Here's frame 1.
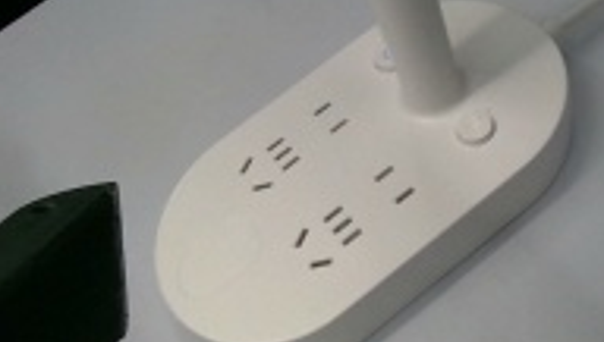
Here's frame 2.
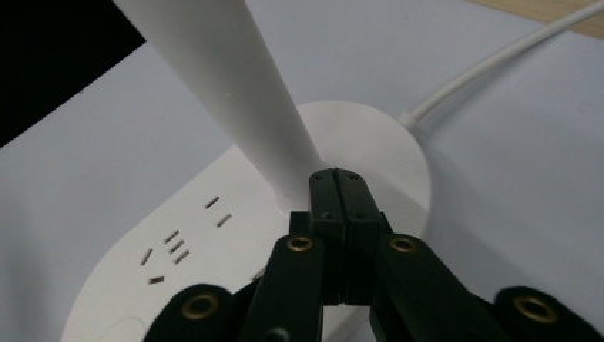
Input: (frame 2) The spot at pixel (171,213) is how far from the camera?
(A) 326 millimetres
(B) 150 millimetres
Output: (B) 150 millimetres
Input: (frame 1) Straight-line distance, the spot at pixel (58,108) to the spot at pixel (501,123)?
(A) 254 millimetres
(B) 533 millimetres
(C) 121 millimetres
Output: (A) 254 millimetres
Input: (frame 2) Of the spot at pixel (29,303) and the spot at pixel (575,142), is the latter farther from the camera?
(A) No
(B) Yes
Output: (A) No
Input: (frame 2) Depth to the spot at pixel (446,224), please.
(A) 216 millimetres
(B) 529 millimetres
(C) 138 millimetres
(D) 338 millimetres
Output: (C) 138 millimetres
